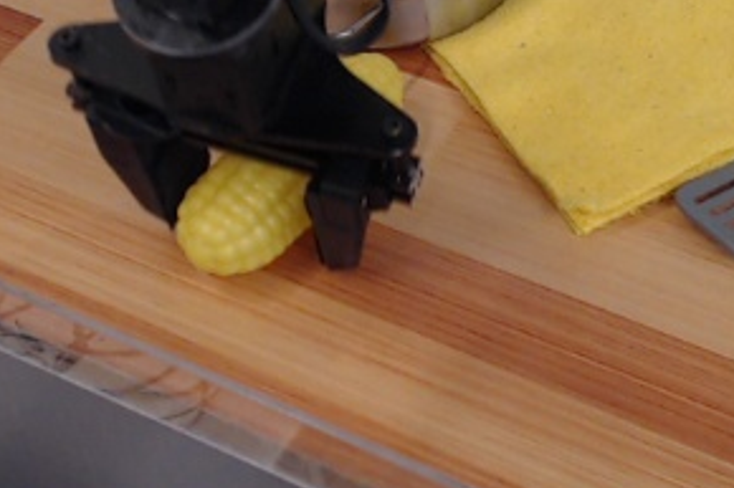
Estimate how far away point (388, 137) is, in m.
0.386
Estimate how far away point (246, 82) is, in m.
0.370
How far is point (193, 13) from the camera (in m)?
0.347
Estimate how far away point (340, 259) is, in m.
0.431
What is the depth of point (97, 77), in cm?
40.0
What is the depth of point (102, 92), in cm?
41.2
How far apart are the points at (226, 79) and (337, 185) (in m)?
0.045
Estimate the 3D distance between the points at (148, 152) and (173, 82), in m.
0.051
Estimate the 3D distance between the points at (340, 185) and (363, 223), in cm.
1.6
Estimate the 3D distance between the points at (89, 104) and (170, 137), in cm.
3.1
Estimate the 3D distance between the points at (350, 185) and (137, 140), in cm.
6.3
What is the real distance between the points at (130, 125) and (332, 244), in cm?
6.3
